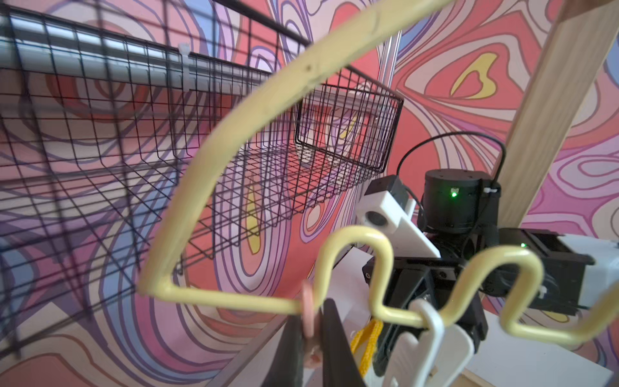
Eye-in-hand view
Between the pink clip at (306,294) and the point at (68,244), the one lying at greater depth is the point at (68,244).
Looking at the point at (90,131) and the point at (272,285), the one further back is the point at (272,285).
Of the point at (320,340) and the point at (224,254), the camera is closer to the point at (320,340).
